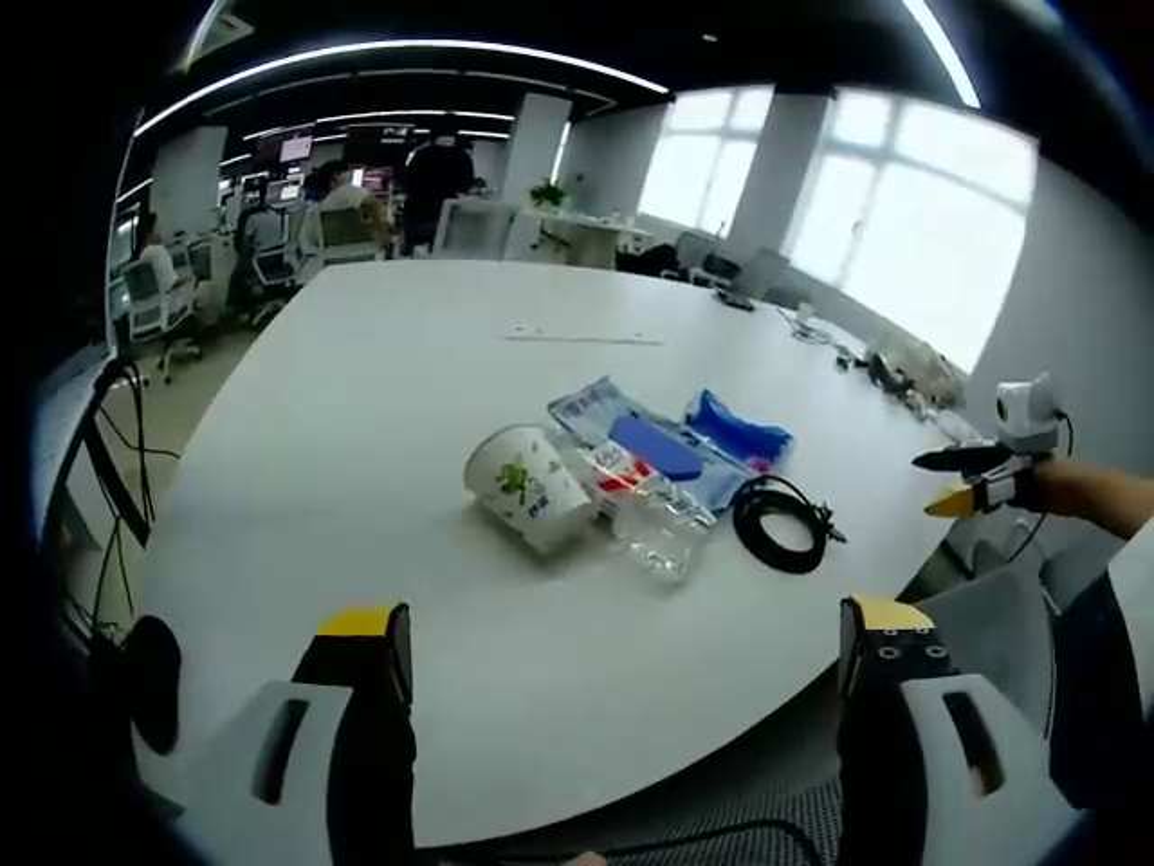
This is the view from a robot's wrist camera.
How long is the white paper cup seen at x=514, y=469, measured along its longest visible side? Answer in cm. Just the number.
9.0
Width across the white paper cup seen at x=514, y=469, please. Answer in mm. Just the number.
60
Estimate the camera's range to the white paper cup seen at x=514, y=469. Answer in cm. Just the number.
25.8
